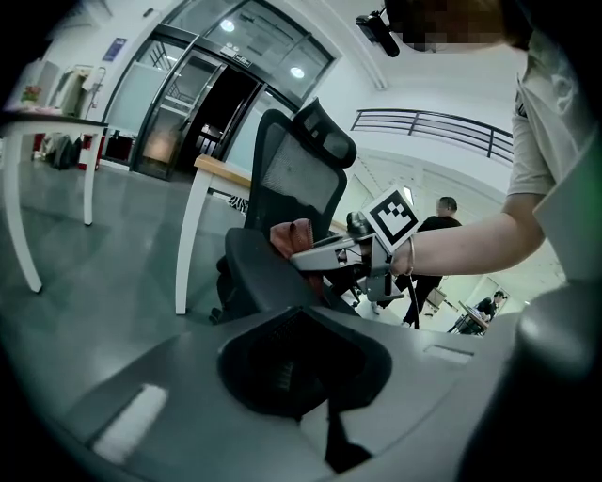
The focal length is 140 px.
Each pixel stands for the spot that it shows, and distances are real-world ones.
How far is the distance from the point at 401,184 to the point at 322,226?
4.217 metres

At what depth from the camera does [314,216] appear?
0.618 meters

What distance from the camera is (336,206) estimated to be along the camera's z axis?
70.8 cm

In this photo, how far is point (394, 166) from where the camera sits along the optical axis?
113.37 inches

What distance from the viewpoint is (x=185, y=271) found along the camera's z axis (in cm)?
47.4

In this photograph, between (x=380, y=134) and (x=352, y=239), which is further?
(x=380, y=134)

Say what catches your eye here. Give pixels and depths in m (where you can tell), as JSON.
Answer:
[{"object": "office chair", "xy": [296, 180], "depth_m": 0.494}, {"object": "table", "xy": [217, 168], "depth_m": 0.363}, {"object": "balcony rail", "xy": [433, 121]}]

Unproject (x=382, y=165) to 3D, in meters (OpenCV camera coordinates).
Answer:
(2.156, -1.923, 3.214)

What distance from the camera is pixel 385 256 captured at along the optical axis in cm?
16.1

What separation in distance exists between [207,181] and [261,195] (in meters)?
0.181

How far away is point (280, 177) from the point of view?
17.47 inches

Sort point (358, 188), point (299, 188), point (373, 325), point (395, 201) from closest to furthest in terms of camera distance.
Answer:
point (373, 325)
point (395, 201)
point (299, 188)
point (358, 188)

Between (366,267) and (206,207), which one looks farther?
(206,207)

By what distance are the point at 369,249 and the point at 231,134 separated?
309.7 cm

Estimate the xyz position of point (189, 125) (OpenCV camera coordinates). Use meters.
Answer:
(-1.900, -1.931, 1.681)

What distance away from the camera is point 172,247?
2.932ft

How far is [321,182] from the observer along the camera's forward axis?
0.586 m

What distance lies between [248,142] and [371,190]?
429.0 centimetres
